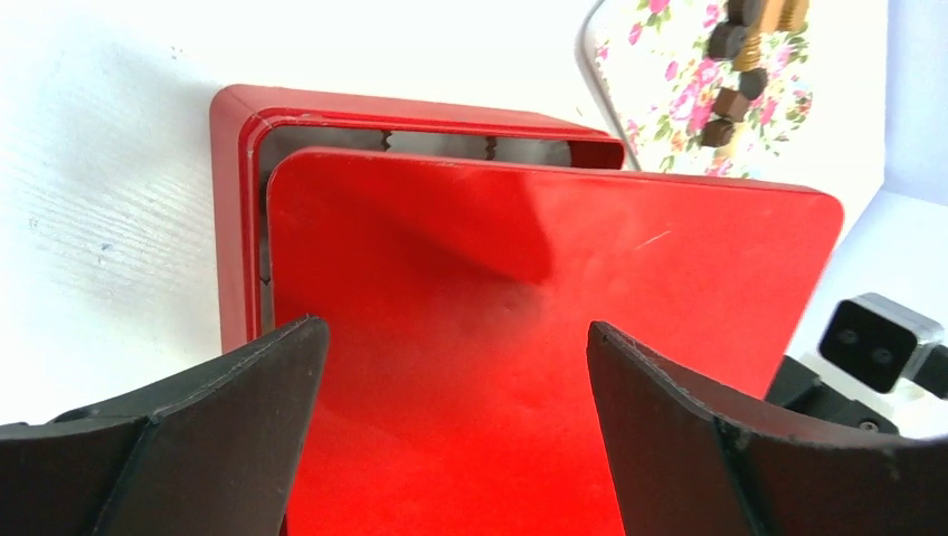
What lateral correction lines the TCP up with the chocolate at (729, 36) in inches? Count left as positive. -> -7.6
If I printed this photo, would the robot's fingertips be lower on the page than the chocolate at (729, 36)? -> yes
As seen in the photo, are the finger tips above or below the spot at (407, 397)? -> above
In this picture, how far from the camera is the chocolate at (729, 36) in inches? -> 13.9
